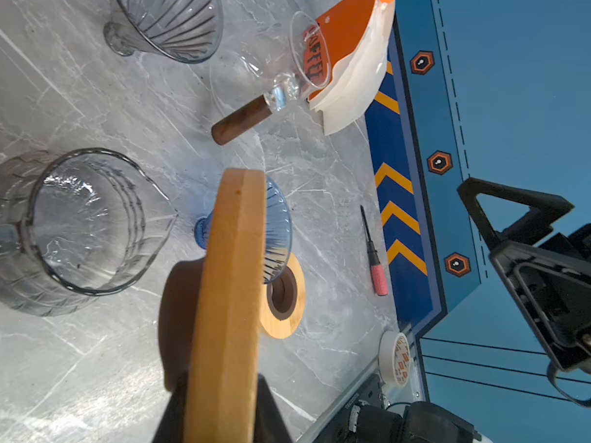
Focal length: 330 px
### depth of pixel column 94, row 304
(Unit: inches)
around 9.4in

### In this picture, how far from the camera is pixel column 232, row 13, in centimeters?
around 41.6cm

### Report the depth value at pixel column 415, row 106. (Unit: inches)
around 30.0in

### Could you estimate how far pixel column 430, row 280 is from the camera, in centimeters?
around 79.4cm

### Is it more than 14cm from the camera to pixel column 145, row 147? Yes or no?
yes

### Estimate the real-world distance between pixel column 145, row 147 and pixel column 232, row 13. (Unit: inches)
around 9.4in

